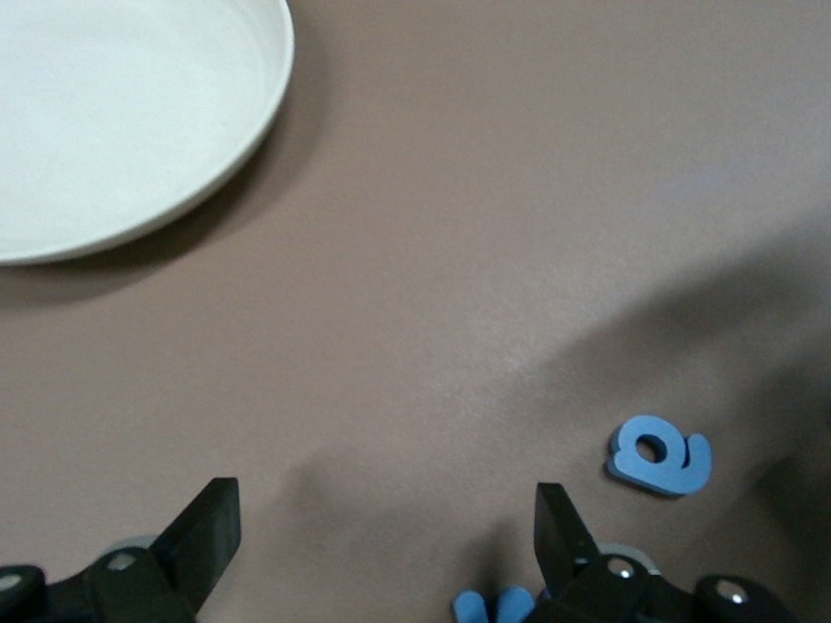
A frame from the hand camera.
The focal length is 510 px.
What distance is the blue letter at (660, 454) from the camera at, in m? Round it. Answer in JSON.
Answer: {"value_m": 0.18}
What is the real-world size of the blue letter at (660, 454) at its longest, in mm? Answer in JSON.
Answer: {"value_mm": 35}
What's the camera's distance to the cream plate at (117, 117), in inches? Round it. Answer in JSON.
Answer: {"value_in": 9}
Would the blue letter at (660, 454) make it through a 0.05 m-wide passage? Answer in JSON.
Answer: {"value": true}
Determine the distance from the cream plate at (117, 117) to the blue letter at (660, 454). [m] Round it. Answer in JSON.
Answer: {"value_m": 0.27}
